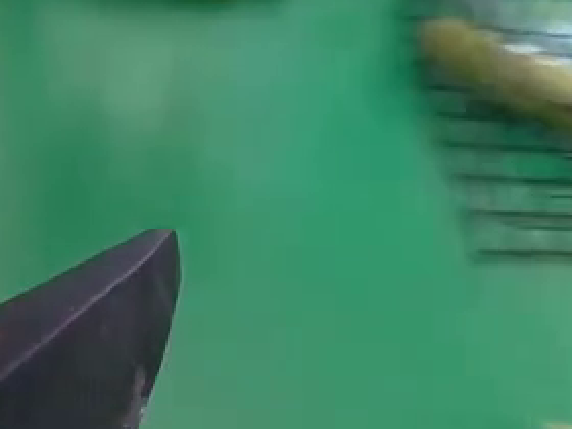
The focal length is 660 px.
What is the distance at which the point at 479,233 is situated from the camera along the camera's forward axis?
35.4cm

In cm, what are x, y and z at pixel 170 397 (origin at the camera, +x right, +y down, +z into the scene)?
(-4.3, 7.0, 27.1)

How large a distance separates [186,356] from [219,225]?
7.1 cm

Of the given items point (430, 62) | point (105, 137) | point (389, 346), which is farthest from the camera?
point (430, 62)

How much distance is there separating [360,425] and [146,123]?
0.648 ft

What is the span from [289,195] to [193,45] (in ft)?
0.449

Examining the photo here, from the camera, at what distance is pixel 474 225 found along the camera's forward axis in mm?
357

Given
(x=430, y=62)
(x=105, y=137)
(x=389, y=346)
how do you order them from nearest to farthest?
(x=389, y=346) → (x=105, y=137) → (x=430, y=62)

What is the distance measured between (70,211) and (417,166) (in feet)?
0.615

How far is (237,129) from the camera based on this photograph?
38.0 cm

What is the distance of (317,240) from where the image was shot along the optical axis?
33.5cm

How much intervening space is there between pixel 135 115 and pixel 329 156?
0.358ft

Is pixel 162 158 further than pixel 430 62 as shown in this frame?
No

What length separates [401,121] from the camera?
16.14 inches

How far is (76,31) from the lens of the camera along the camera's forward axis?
16.46 inches

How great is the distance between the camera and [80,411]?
83 millimetres

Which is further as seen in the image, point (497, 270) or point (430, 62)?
point (430, 62)

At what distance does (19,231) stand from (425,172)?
212mm

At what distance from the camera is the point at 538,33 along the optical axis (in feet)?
1.694

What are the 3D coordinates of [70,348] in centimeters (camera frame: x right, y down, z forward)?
(-2.4, 1.5, 8.0)

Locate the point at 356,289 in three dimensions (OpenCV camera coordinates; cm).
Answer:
(3.4, 3.5, 31.8)

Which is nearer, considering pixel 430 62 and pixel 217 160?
pixel 217 160

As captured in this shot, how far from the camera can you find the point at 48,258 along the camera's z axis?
306mm
